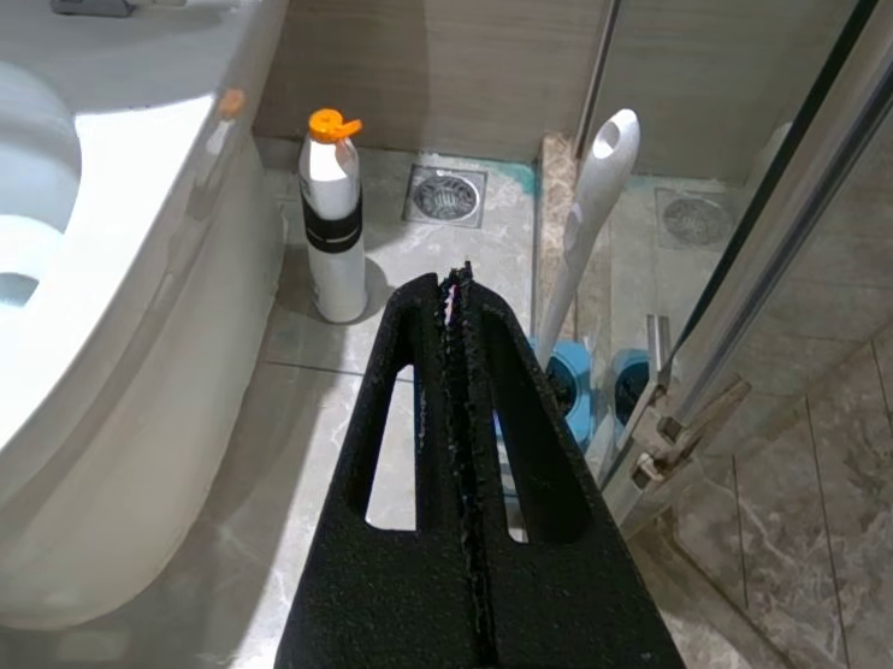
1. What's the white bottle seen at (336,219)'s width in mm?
58
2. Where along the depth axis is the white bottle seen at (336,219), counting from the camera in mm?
734
